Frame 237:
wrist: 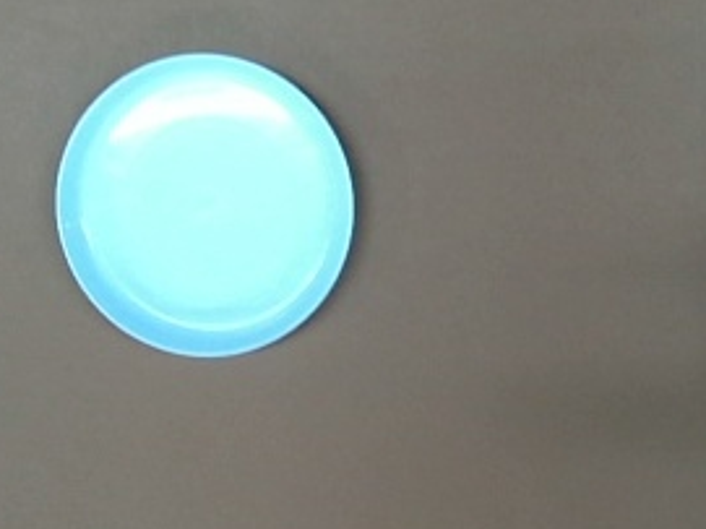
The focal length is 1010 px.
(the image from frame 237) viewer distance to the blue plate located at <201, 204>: 0.631 m
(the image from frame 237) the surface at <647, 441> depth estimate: 0.633 m
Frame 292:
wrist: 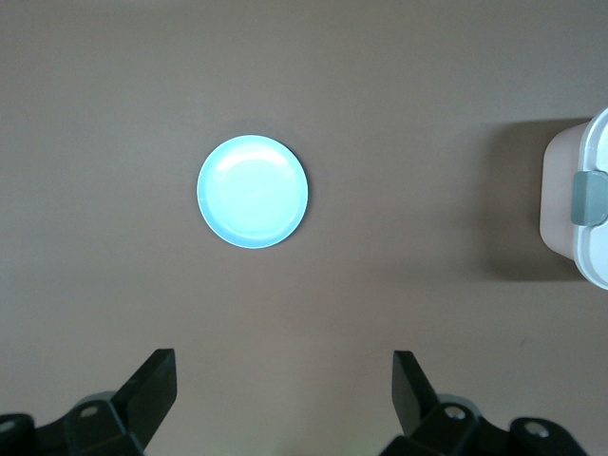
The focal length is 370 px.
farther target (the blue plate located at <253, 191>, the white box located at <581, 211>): the blue plate
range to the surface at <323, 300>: 0.640 m
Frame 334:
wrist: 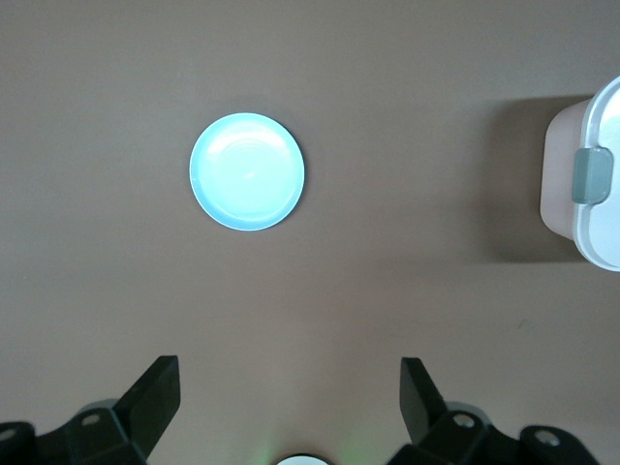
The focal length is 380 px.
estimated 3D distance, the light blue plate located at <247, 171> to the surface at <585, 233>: 0.474 m
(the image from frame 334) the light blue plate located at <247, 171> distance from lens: 0.607 m
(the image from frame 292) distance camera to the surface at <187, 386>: 0.687 m
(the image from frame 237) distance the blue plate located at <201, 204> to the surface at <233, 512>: 0.202 m
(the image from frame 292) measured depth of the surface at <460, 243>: 0.607 m
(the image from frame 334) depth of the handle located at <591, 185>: 0.433 m
